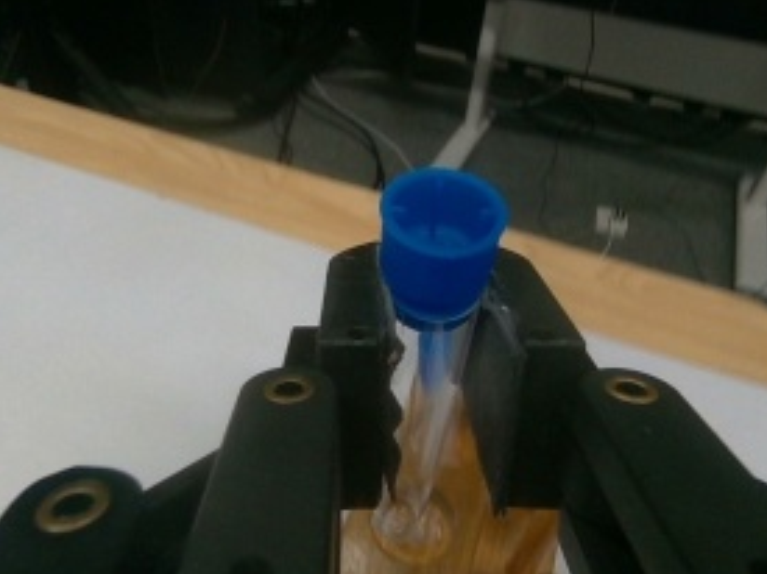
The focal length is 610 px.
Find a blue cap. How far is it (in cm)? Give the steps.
Location: (444, 215)
Opposite edges: (439, 320), (446, 170)
Size in the image = √((446 - 439)² + (320 - 170)²) = 150 px
Actual size ≈ 2.0 cm
Distance = focal length · actual size / size in the image = 610 · 2.0 / 150 = 8.1 cm
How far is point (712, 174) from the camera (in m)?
1.672
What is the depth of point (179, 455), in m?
0.264
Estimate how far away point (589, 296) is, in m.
0.384
